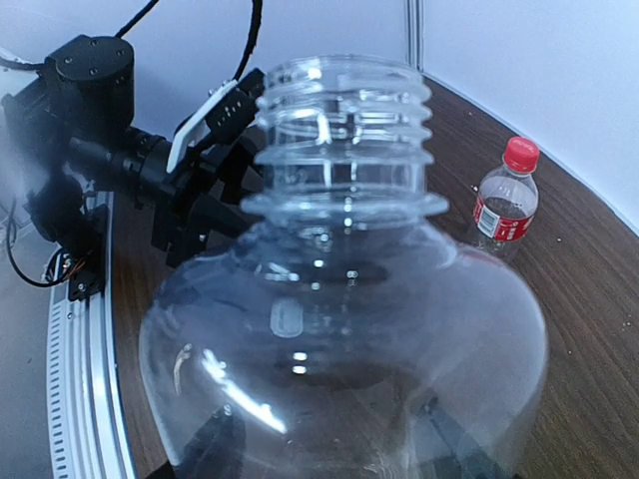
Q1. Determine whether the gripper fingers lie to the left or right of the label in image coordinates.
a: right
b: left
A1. b

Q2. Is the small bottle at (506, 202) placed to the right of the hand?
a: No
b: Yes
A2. b

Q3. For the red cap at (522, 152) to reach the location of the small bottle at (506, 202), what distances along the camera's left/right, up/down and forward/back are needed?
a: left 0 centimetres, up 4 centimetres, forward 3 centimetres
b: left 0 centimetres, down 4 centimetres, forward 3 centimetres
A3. b

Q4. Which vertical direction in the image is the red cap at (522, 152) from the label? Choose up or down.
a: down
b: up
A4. b

